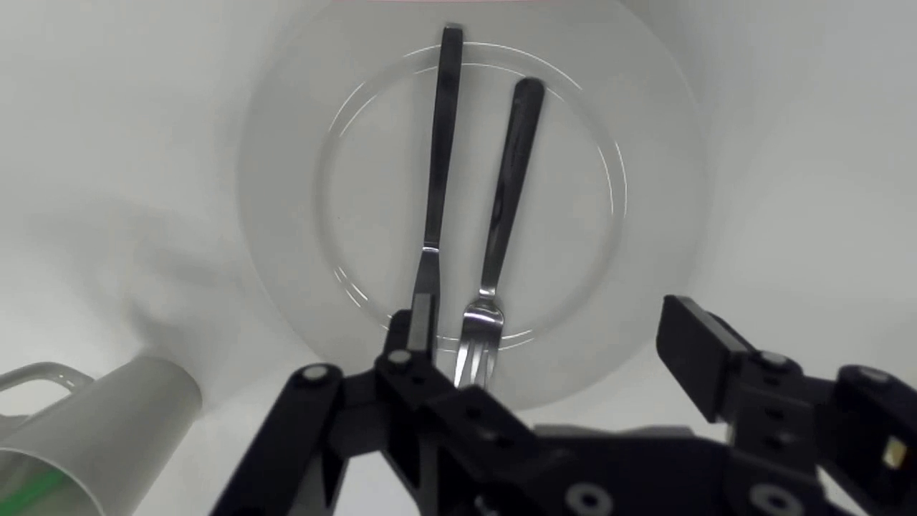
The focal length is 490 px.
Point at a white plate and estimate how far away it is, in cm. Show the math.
Pixel: (335, 140)
Edges: (239, 204), (706, 204)
Span in pixels = 706 - 239 = 467 px
Physical span ~ 25.4 cm
Distance = focal length * physical span / span in pixels = 490 * 25.4 / 467 = 26.7 cm
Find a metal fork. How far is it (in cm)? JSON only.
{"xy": [482, 319], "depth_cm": 30.1}
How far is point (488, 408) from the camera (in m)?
0.093
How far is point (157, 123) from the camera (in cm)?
29.2
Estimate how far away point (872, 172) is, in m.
0.268
